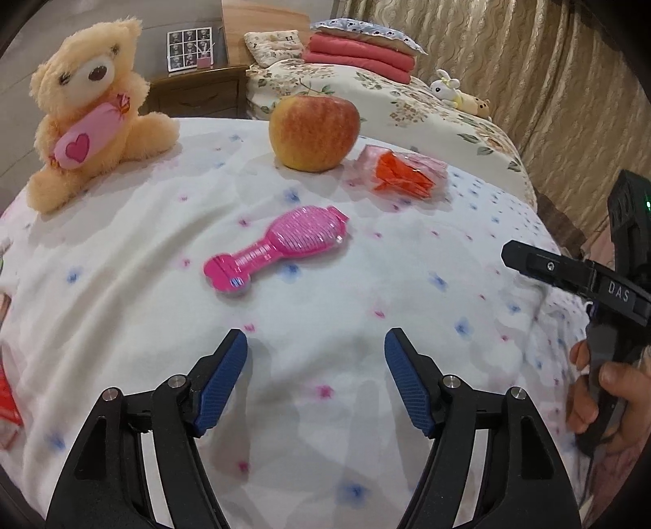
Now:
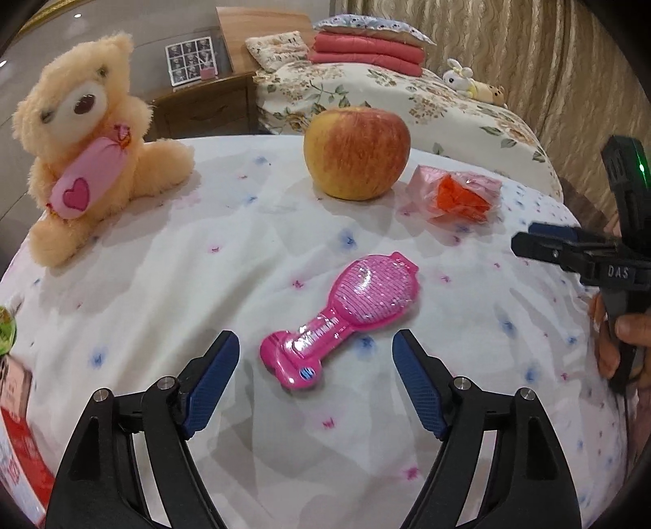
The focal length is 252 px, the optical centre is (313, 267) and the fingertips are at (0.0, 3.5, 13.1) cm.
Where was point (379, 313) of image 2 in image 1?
[305, 245]
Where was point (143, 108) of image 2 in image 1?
[142, 84]
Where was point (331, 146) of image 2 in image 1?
[287, 122]
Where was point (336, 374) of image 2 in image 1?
[262, 289]
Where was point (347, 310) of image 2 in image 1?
[279, 240]
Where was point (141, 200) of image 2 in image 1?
[129, 163]
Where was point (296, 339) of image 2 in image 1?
[233, 259]
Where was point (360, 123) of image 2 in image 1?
[313, 104]
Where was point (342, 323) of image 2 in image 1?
[273, 250]
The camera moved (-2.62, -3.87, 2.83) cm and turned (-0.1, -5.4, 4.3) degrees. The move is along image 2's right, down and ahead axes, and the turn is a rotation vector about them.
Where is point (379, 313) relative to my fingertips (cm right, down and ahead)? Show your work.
Match in image 1: (305, 245)
Lens distortion: small
Corrected for the turn = (305, 245) rotated by (0.1, 5.4, -4.3) degrees = (327, 244)
Shift in y = 244 − 313 = -69 px
Pixels from centre = 244 − 267 = -23 px
Depth = (focal length × move down − pixels from centre × move ahead) ÷ shift = (252 × (-3.87) − (-23) × 2.83) ÷ (-69) = (-975.24 − (-65.09)) ÷ (-69) = -910.15 ÷ (-69) = 13.2 cm
Right of the camera ≈ 3.6 cm
Down from the camera ≈ 2.5 cm
Offset = (right, down, depth) − fingertips = (3.6, 2.5, 13.2) − (0.0, 3.5, 13.1) = (3.6, -1.0, 0.1) cm
Between the fingers? maybe
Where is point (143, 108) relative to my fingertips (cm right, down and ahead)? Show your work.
Match in image 1: (142, 84)
Lens distortion: too large to triangulate
Depth ≈ 15.9 cm
Right of the camera ≈ -15.9 cm
Down from the camera ≈ -14.9 cm
Offset = (right, down, depth) − fingertips = (-15.9, -14.9, 15.9) − (0.0, 3.5, 13.1) = (-15.9, -18.4, 2.8) cm
Between the fingers? no
